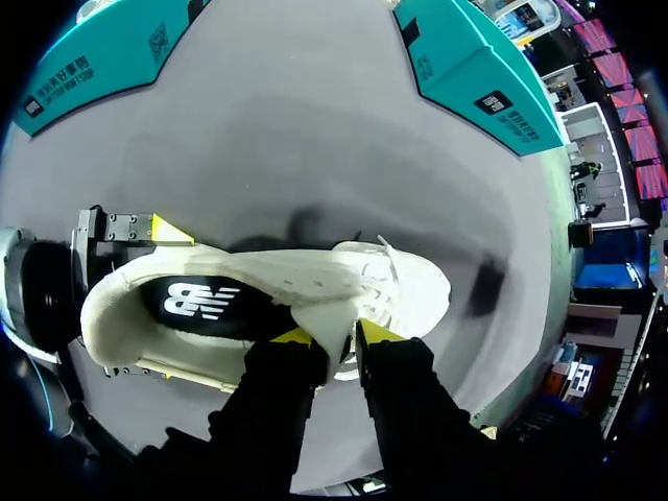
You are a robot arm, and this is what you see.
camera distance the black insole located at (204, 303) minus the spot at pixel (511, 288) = -200 millimeters
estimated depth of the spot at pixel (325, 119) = 213 millimeters
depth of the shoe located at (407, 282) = 168 millimeters
